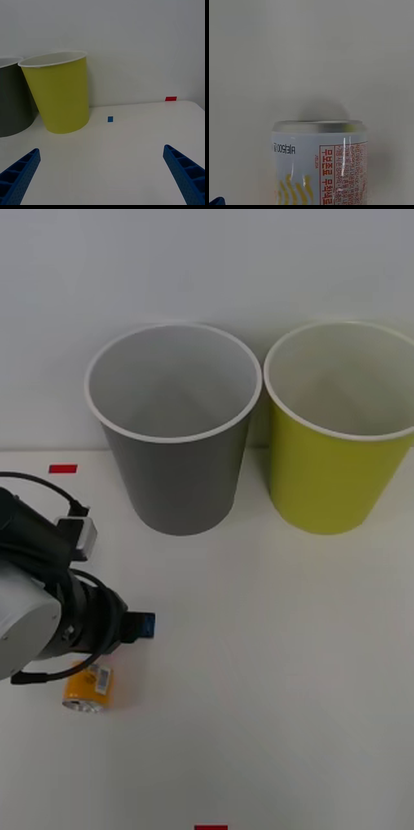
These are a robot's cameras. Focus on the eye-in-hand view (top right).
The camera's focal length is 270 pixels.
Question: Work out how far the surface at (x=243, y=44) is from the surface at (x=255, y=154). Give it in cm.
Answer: 7.0 cm

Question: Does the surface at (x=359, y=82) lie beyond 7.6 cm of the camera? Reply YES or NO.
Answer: YES

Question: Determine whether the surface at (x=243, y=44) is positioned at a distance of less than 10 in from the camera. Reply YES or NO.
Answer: YES

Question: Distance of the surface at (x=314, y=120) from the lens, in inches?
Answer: 6.8 in

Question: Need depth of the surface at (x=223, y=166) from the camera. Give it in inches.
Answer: 6.7 in

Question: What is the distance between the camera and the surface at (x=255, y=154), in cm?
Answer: 17.2 cm

